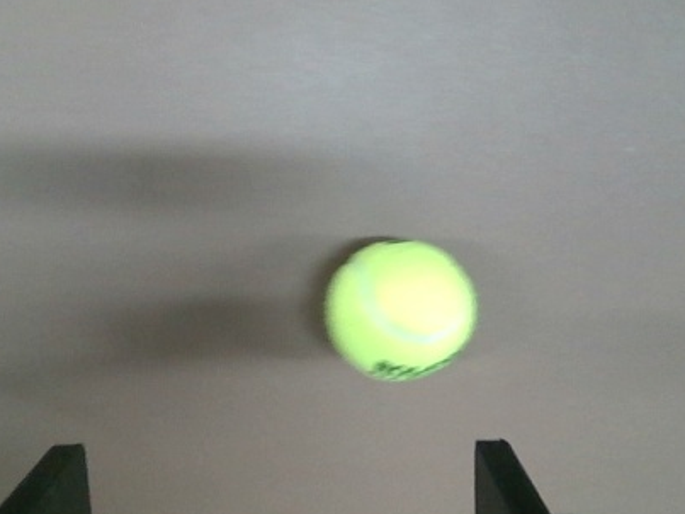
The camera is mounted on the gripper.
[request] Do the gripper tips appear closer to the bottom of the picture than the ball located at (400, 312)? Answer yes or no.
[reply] yes
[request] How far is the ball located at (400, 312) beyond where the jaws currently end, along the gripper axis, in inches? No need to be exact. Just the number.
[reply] 5
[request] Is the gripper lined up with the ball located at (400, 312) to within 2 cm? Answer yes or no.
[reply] no
